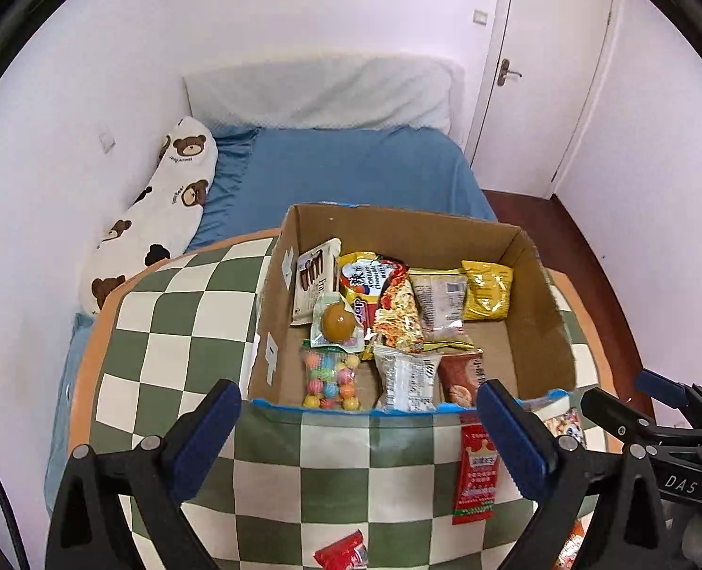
Q: What's the distance to the blue sheet seen at (355,175) from the camera position?
A: Estimated at 115.0 cm.
Q: Depth reading at the small green-and-cream checked tabletop seen at (185,316)?
A: Close to 35.6 cm.
Q: Need depth of the metal lever handle seen at (506,71) from the camera.
A: Roughly 115.3 cm from the viewpoint.
Q: distance from camera to point (597,371)?
A: Depth: 34.5 cm.
Q: i need the depth for the white quilted headboard cushion seen at (322,95)
A: Approximately 129.1 cm.
Q: what depth is the long white bear-print pillow seen at (162,198) at
A: It's about 95.8 cm away.
Q: What depth does the camera see point (310,315) at?
A: Around 35.4 cm.
Q: what depth is point (574,269) at
A: Around 149.5 cm.
